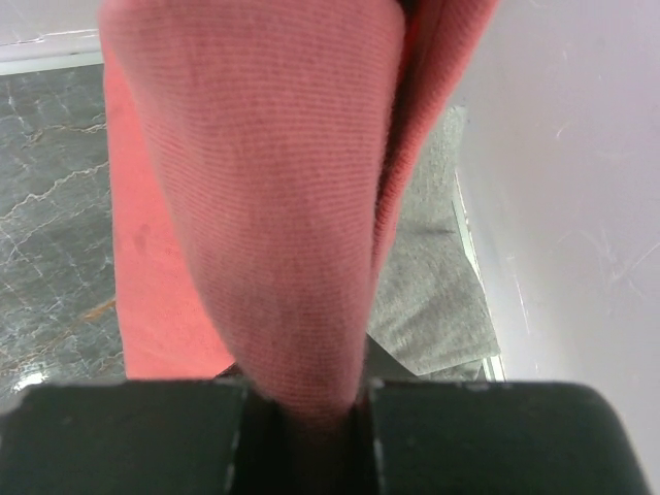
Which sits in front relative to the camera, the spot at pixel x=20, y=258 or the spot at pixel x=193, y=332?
The spot at pixel x=193, y=332.

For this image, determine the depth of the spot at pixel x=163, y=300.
8.0 inches.

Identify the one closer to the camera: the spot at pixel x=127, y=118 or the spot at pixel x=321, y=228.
The spot at pixel x=321, y=228.

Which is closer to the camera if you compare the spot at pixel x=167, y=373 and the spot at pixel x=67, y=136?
The spot at pixel x=167, y=373.

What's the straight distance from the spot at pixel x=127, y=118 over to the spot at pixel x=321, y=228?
6.5 inches.

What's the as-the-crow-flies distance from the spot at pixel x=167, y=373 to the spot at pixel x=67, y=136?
7.0 inches.

